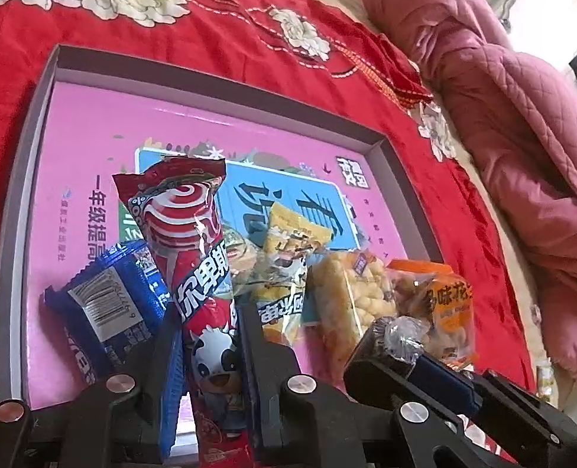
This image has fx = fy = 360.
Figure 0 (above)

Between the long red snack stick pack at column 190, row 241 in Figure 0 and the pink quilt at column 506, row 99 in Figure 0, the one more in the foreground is the long red snack stick pack.
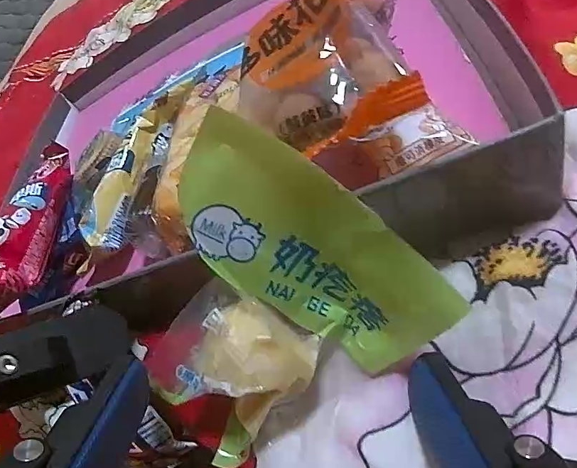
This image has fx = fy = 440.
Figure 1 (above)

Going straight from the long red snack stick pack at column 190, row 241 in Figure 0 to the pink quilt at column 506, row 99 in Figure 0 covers 75.4 cm.
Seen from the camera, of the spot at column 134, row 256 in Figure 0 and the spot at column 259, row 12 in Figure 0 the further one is the spot at column 259, row 12 in Figure 0.
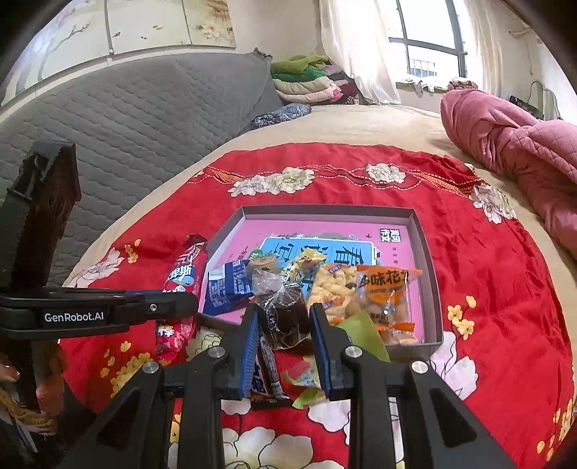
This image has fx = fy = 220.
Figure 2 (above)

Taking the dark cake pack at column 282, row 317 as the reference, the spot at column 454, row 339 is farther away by 6.4 cm.
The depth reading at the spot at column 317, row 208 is 35.3 cm.
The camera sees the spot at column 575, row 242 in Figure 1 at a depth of 10.1 cm.
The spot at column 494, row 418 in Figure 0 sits 14.0 cm from the camera.
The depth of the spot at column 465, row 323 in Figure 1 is 11.0 cm.
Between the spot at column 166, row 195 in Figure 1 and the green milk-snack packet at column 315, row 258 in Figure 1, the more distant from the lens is the spot at column 166, row 195 in Figure 1.
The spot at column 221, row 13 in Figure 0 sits 32.5 cm from the camera.
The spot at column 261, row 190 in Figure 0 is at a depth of 24.3 cm.
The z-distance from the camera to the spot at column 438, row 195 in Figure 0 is 42.6 cm.
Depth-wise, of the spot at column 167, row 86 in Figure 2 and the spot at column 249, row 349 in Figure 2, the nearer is the spot at column 249, row 349 in Figure 2.
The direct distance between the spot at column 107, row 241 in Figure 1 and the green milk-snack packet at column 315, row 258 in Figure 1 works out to 11.0 cm.
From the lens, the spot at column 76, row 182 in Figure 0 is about 16.5 cm away.
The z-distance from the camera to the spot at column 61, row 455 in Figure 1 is 6.9 cm.
